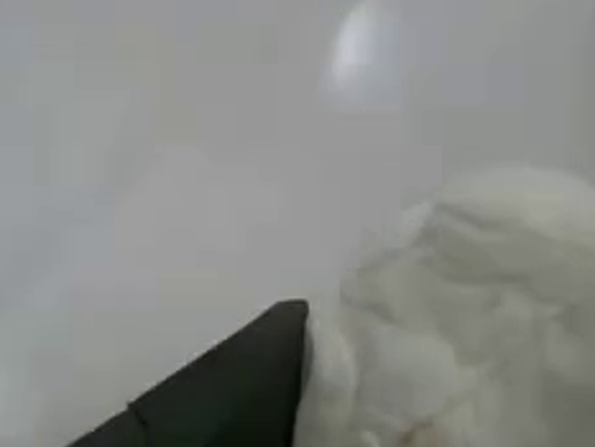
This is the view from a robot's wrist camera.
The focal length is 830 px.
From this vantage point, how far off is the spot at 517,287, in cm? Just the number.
7.9
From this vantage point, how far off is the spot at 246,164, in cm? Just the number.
17.0
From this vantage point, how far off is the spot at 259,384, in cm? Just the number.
8.2
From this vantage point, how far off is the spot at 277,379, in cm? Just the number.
8.6
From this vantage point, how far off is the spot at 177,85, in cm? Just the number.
17.1
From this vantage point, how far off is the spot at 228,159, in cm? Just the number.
16.9
